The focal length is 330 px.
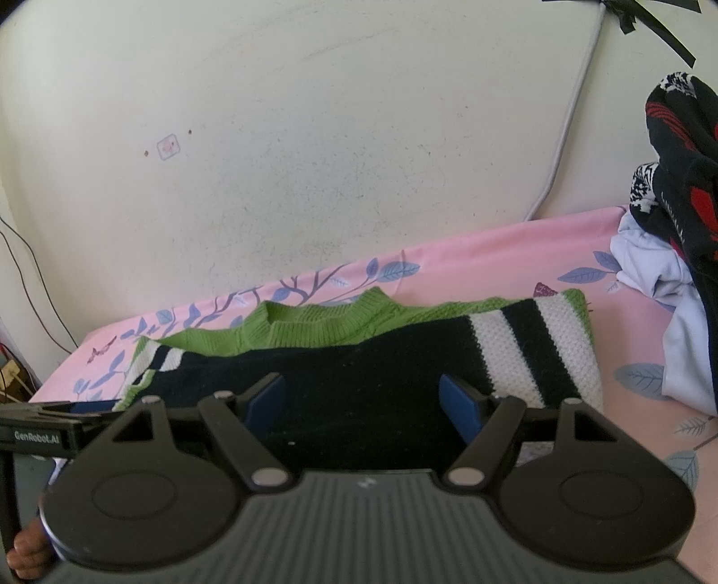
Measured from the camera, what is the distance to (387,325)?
0.236 metres

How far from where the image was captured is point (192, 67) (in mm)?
249

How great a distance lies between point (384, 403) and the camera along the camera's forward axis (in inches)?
6.31

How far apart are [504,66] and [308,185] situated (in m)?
0.216

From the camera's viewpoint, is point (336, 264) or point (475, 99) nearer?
point (475, 99)

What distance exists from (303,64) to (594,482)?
1.095 ft

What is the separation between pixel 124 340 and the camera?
0.415m

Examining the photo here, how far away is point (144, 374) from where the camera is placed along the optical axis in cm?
24.6

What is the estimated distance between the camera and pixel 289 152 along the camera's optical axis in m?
0.293

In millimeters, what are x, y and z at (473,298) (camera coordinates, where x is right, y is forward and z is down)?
(83, 256, -2)

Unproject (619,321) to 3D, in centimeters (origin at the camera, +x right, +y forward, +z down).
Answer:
(16.5, 17.5, 1.4)

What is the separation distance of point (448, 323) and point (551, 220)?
182 mm

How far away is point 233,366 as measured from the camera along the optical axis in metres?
0.224

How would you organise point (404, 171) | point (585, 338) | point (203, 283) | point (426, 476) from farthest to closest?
point (203, 283) > point (404, 171) > point (585, 338) > point (426, 476)

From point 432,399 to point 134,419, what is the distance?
12.4 centimetres

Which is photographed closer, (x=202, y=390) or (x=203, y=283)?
(x=202, y=390)

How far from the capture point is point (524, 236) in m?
0.284

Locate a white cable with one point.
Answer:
[565, 134]
